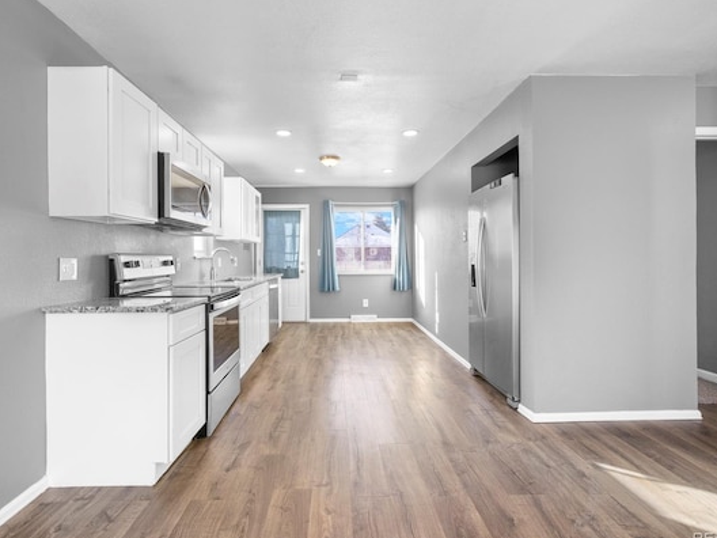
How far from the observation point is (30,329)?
2.00m

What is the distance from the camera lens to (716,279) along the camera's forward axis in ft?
13.3

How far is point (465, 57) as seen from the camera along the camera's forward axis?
9.20 feet

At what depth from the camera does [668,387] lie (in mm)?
3159

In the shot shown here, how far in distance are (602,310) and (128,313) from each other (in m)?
3.05

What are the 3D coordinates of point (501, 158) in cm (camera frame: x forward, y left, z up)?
(435, -143, 111)

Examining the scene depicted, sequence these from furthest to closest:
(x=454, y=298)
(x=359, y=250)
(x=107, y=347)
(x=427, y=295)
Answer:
1. (x=359, y=250)
2. (x=427, y=295)
3. (x=454, y=298)
4. (x=107, y=347)

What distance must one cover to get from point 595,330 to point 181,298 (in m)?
2.86

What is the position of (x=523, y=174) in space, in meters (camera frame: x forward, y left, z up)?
(3.24, -1.22, 0.70)

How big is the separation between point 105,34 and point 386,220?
19.3 feet

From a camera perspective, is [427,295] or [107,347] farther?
[427,295]

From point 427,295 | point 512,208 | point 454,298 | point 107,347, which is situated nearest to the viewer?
point 107,347

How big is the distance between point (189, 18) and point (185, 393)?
204 cm

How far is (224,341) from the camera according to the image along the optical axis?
10.3ft

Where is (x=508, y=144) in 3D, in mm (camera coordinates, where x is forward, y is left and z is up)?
(3577, -1227, 1020)

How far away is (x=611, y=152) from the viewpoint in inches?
123

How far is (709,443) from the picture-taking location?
2744 millimetres

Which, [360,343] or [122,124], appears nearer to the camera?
[122,124]

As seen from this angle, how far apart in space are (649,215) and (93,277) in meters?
3.73

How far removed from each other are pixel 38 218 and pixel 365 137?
3.26m

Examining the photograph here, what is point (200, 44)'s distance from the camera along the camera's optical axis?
255 centimetres

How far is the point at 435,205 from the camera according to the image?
20.0 ft

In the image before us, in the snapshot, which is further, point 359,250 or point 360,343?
point 359,250
